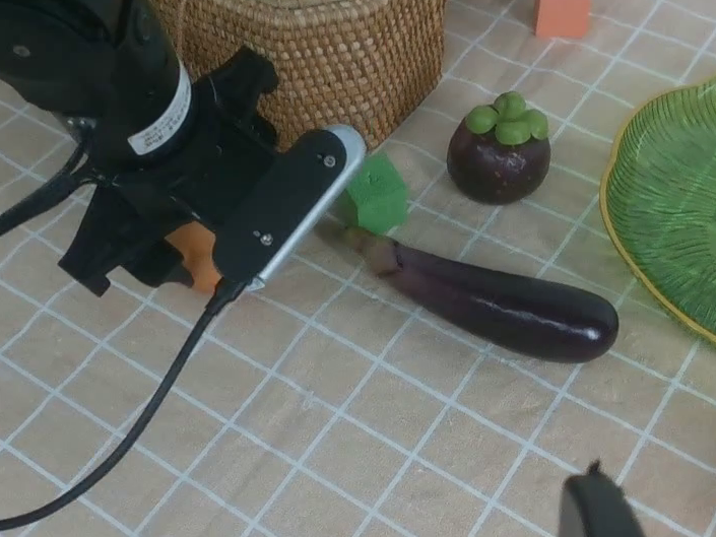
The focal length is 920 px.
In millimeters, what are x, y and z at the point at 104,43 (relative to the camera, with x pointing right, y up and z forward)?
(-89, 78, 324)

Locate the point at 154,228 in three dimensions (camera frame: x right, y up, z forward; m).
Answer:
(-0.099, 0.019, 0.449)

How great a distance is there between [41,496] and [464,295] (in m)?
0.255

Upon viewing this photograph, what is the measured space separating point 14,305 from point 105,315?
2.32 inches

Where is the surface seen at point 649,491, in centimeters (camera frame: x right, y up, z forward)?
(14.9, -11.5, 47.4)

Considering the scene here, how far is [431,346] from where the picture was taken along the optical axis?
0.535 meters

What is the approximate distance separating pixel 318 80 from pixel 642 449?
28.9 cm

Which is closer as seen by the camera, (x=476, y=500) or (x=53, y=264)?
(x=476, y=500)

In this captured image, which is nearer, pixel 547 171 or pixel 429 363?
pixel 429 363

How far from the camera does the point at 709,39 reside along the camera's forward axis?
70.0cm

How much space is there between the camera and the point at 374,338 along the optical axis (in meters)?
0.540

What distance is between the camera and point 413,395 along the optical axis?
51.5 centimetres

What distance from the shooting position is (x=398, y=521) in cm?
46.7

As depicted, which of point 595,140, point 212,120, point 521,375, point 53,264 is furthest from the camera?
point 595,140

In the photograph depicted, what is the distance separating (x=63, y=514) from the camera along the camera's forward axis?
47.4 cm

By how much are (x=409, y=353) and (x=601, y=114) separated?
9.52 inches

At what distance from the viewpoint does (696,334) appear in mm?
484

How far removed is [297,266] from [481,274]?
12.0 cm

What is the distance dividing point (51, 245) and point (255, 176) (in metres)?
0.219

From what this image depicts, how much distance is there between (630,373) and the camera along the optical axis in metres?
0.520

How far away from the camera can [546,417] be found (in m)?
0.503

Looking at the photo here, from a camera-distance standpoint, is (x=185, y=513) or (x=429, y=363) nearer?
(x=185, y=513)

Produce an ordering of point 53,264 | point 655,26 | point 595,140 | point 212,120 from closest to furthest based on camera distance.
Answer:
point 212,120
point 53,264
point 595,140
point 655,26
